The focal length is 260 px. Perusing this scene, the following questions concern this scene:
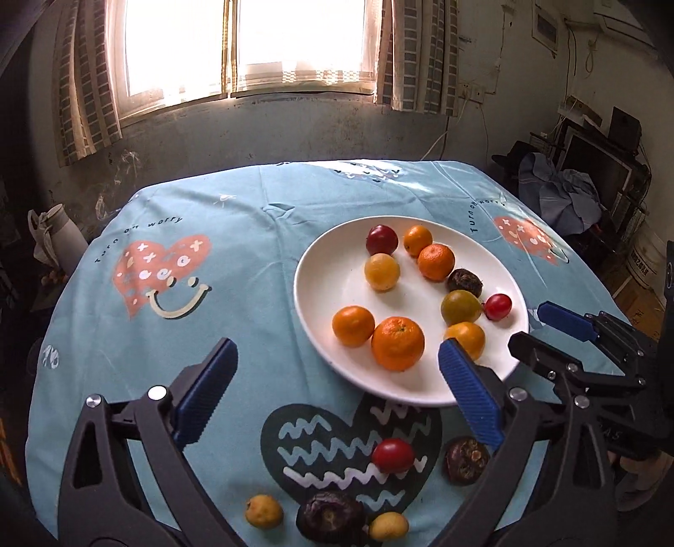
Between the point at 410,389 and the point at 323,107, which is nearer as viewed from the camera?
the point at 410,389

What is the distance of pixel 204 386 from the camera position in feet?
0.254

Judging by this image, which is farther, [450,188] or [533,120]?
[533,120]

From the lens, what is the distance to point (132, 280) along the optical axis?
0.251 meters

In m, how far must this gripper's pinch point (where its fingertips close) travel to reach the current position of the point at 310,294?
0.124

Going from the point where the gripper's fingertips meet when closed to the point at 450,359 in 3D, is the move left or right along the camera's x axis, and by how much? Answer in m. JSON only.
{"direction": "right", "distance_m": 0.050}

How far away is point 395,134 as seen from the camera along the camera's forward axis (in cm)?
98.9

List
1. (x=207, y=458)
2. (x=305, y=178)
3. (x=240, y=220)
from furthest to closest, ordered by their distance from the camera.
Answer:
1. (x=305, y=178)
2. (x=240, y=220)
3. (x=207, y=458)

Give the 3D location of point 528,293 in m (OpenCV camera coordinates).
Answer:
(0.253, 0.035, 0.271)

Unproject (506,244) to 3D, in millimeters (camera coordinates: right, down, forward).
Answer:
(268, -35, 344)

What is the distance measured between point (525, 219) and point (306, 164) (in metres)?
0.469

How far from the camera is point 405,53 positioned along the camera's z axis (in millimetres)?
587

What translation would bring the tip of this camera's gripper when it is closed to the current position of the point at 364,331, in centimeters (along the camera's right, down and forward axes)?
(2.3, 2.0, 8.3)

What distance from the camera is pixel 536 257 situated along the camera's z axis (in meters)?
0.324

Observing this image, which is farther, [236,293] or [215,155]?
[215,155]

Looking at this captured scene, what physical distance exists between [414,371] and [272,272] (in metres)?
0.184

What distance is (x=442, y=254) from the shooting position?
0.280 metres

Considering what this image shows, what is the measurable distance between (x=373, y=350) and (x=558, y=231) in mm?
1036

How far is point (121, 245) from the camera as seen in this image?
29.5cm

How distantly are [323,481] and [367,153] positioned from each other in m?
1.108

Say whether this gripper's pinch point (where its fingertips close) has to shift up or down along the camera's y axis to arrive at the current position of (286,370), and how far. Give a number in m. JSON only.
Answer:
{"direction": "down", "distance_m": 0.056}

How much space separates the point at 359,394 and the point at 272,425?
0.251 ft

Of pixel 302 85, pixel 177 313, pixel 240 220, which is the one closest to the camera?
pixel 177 313

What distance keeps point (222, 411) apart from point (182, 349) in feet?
0.243

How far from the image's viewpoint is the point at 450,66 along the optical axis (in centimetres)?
66.1

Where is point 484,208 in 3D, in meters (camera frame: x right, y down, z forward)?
(0.273, -0.107, 0.417)

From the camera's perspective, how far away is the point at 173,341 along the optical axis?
0.209 meters
